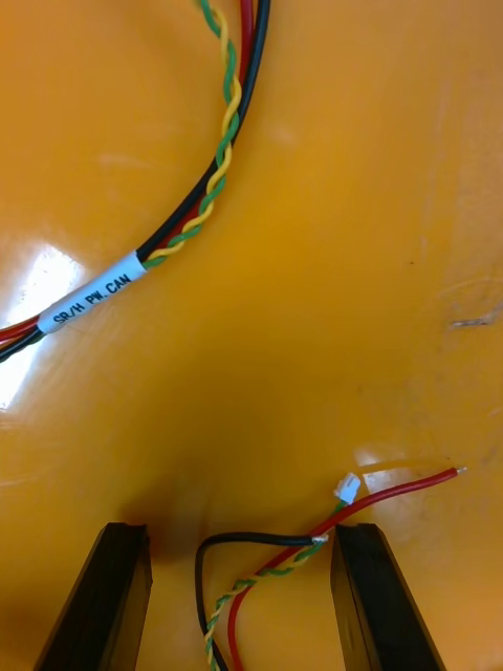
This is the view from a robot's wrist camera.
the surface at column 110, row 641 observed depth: 0.07 metres
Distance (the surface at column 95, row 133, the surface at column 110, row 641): 0.09 metres
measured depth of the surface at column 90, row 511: 0.10 metres
